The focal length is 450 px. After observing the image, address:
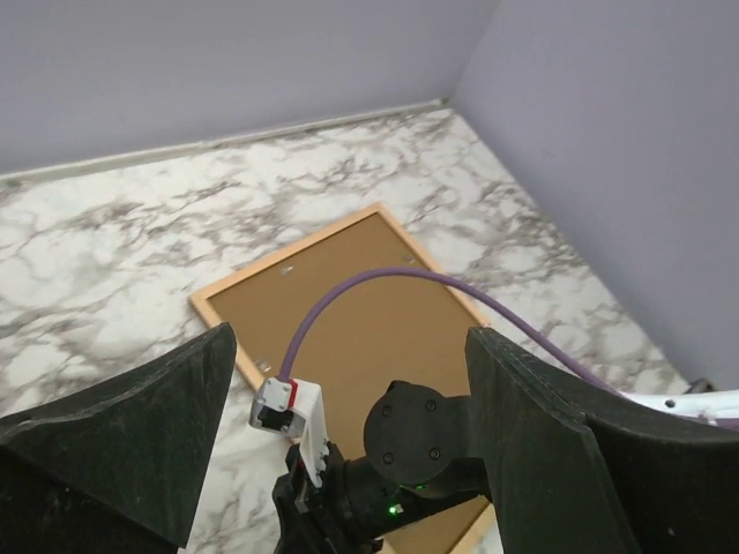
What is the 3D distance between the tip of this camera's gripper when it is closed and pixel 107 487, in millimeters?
84

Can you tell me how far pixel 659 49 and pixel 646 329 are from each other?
456 millimetres

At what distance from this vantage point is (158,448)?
0.094m

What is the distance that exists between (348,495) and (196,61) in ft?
1.897

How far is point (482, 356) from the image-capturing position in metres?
0.131

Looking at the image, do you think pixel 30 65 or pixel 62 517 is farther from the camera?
pixel 30 65

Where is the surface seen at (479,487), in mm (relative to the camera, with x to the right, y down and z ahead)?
(72, 137, 300)

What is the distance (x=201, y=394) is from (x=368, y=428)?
16.7 centimetres

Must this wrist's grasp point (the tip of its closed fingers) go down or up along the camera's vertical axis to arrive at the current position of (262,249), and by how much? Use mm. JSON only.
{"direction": "up", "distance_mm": 65}

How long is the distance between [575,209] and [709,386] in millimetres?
382

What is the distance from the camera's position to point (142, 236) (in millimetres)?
598

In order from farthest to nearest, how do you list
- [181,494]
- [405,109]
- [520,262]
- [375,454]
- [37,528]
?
1. [405,109]
2. [520,262]
3. [375,454]
4. [181,494]
5. [37,528]

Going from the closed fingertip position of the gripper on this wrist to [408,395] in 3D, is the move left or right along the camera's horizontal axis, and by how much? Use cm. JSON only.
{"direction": "right", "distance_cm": 2.8}

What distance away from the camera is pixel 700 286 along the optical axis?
72.7 centimetres

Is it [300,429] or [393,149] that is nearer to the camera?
[300,429]

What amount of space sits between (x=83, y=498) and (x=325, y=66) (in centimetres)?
77.4

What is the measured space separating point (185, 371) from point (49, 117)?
62.0 centimetres

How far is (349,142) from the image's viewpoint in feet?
2.698

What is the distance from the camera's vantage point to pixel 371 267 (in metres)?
0.672

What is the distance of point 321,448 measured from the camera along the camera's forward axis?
340 millimetres

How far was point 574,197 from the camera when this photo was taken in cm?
85.2

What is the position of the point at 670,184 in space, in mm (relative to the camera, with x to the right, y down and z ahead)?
(475, -157, 714)

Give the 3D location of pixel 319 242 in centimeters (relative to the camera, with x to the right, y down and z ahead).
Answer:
(-7.8, -5.8, 66.7)

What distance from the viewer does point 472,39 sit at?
0.888m

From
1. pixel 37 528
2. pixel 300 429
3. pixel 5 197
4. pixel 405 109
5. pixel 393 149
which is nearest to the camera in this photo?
pixel 37 528

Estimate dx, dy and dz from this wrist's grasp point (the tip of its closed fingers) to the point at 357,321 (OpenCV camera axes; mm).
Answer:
(-15, 35, 473)

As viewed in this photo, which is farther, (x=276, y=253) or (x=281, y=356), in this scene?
(x=276, y=253)
